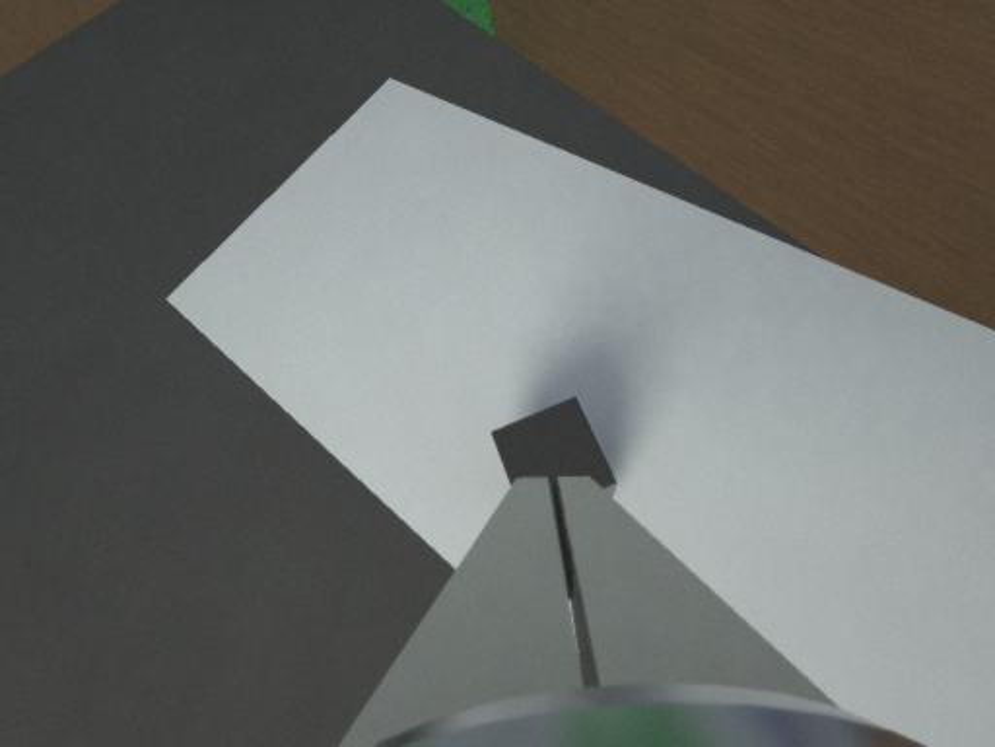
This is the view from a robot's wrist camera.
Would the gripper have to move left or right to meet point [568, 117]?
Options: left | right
right
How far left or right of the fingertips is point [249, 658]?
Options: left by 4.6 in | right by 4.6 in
left by 4.6 in
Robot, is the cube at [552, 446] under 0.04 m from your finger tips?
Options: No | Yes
No
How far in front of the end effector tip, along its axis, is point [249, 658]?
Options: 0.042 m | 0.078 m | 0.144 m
0.042 m
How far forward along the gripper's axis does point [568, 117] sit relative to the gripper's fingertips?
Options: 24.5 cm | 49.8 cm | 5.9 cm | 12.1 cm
24.5 cm
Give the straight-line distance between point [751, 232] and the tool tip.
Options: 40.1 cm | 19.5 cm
19.5 cm
